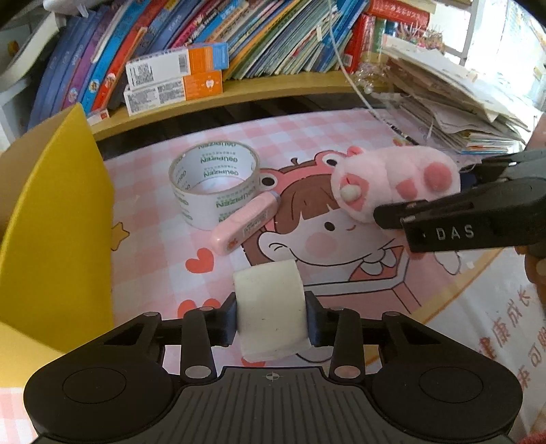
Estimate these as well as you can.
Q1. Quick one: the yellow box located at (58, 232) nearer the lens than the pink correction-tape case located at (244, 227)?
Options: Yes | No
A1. Yes

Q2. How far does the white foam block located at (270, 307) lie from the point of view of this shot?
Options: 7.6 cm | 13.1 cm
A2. 13.1 cm

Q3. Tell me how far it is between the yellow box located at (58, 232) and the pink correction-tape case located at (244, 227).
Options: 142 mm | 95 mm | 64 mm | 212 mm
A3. 142 mm

